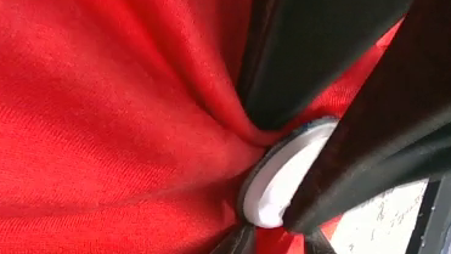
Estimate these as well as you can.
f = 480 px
My fingers vs the large bright red soft-cloth T-shirt @ column 61, row 61: how far apart, left to right? No need to be exact. 0.03 m to the left.
